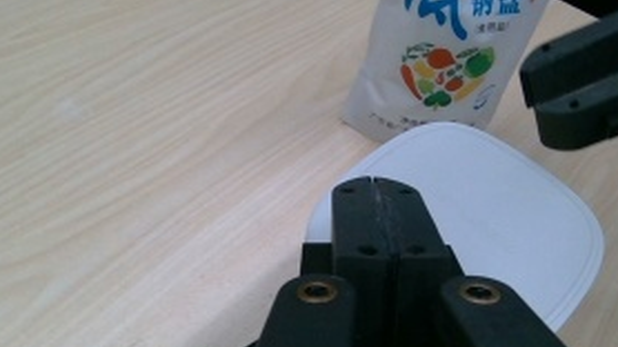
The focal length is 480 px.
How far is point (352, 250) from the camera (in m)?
0.088
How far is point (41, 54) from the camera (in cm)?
33.6
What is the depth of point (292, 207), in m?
0.283
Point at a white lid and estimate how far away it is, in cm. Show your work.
Pixel: (501, 214)
Edges: (393, 140), (589, 282)
Span in pixels = sqrt((589 - 393)^2 + (282 - 140)^2) = 242 px
Physical span: about 7.3 cm
Depth = focal length * physical span / span in pixels = 480 * 7.3 / 242 = 14.5 cm
